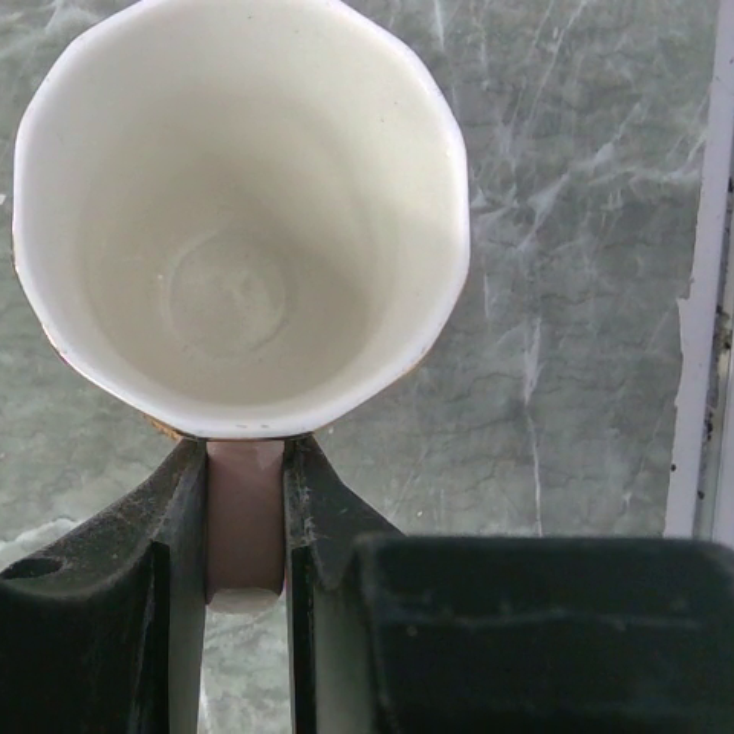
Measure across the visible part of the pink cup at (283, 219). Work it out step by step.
Actual size ≈ 8.1 cm
Endpoints: (12, 219), (468, 219)
Apparent size = 468 - 12 = 456 px
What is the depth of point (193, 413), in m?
0.113
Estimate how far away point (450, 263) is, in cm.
12.1
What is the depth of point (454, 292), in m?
0.120
